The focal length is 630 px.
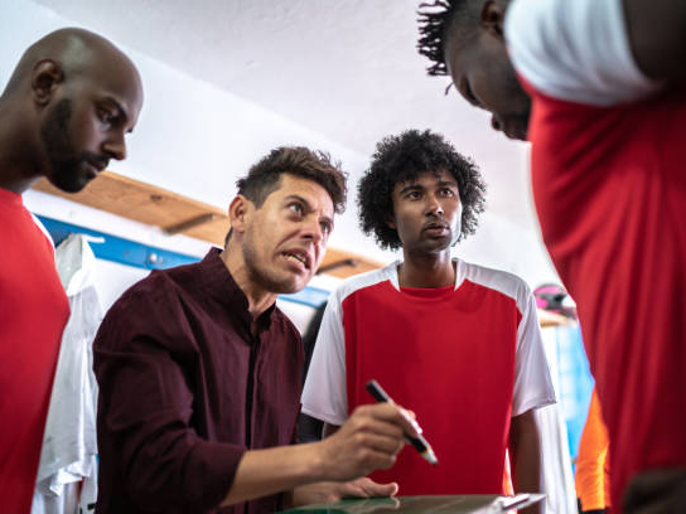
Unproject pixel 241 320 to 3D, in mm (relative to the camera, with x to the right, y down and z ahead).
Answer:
(-218, 137, 1368)

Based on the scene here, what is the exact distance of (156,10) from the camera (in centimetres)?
264

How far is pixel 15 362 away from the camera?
3.49 feet

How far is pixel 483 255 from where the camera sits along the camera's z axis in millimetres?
4475

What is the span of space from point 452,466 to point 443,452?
0.04 meters

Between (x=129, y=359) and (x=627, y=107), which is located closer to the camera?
(x=627, y=107)

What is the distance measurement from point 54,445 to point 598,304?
1.89 metres

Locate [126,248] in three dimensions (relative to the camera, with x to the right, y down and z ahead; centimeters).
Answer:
(-90, -3, 265)

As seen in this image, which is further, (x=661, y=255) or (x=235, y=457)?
(x=235, y=457)

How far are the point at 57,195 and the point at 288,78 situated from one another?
1.24 metres

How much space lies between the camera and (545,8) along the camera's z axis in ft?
1.76

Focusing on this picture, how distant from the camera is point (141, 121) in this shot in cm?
282

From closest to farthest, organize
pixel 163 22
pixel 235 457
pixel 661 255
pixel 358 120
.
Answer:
pixel 661 255
pixel 235 457
pixel 163 22
pixel 358 120

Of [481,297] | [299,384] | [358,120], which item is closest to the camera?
[299,384]

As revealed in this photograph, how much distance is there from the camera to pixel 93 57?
115 cm

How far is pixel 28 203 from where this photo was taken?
7.80 feet

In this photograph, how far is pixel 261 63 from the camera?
9.89 feet

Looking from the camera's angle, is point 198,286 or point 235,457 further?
point 198,286

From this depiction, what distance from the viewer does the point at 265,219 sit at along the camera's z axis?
1497mm

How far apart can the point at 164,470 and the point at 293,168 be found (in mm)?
832

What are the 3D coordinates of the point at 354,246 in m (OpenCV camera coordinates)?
(0.07, -0.06, 3.62)

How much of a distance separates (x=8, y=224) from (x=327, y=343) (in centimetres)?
90

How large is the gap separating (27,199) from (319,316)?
1.42 metres
